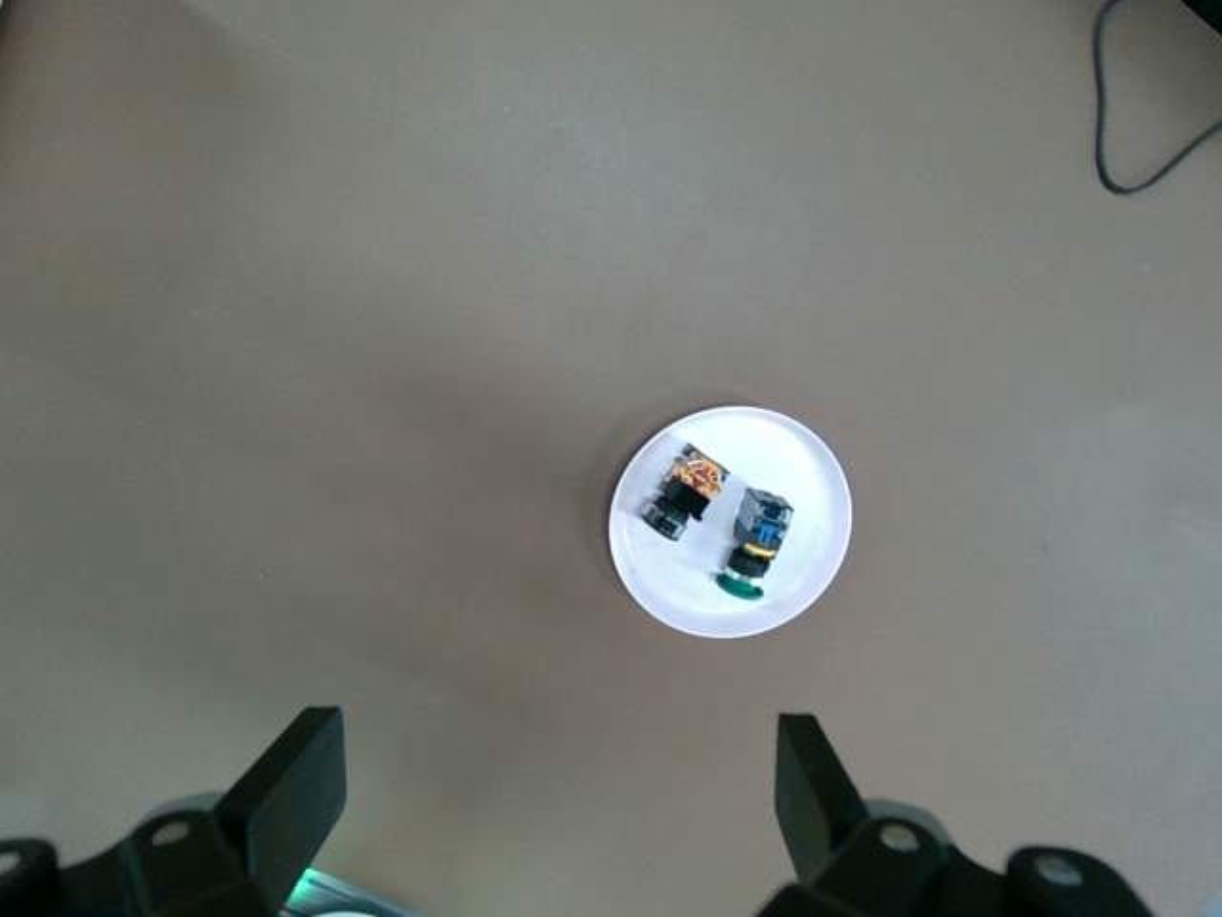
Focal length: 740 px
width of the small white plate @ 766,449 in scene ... 18.8 centimeters
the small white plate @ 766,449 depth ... 56.3 centimeters
